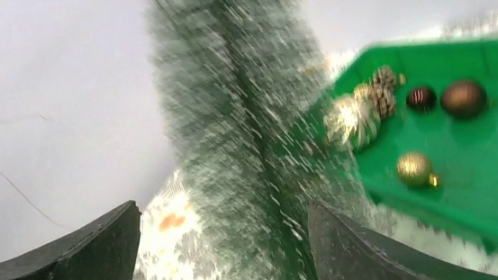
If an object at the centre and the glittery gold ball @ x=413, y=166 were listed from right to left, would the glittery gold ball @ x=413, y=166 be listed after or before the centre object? before
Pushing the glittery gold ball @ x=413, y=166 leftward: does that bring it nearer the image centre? yes
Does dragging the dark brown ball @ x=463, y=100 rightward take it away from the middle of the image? yes
